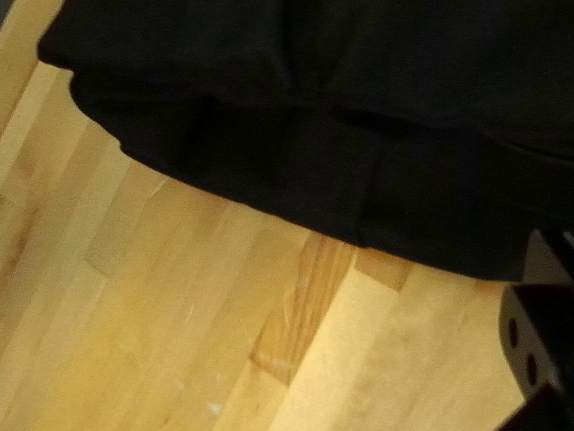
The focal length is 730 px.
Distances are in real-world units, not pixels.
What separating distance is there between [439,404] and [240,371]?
10.1cm

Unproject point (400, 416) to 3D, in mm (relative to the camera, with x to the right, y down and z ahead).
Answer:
(46, 82, 292)

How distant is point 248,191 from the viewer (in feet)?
1.111

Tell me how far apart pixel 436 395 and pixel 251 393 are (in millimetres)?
92

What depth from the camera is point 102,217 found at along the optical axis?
434 millimetres

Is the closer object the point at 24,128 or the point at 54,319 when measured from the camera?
the point at 54,319

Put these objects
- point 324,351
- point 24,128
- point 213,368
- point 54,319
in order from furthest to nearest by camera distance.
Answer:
point 24,128 → point 54,319 → point 213,368 → point 324,351

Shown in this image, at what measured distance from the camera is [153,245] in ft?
1.319

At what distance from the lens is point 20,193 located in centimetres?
48.9

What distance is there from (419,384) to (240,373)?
3.63 inches

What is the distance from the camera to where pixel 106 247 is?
1.390 feet

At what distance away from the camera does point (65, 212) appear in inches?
17.95

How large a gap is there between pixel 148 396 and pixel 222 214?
0.337ft

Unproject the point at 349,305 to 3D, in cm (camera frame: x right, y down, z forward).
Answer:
(2.8, 4.1, 32.1)

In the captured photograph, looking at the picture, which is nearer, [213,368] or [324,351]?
[324,351]

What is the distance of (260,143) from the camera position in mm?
334

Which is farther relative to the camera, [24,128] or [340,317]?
[24,128]

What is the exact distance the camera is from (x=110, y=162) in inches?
17.48

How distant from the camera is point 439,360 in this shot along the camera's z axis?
0.291m

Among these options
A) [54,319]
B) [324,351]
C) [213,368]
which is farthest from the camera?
[54,319]

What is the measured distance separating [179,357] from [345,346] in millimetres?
97

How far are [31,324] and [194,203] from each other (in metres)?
0.138

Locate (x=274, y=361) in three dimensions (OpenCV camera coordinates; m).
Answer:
(-0.006, 0.069, 0.335)
